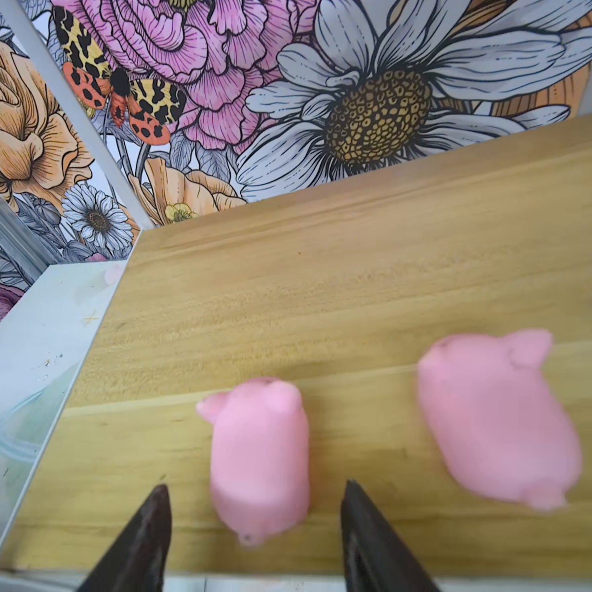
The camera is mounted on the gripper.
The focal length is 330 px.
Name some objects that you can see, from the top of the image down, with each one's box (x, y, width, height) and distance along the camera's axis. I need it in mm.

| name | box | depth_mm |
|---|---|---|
| pink pig toy | [418, 329, 164, 182] | 80 |
| pink pig toy | [197, 378, 113, 168] | 90 |

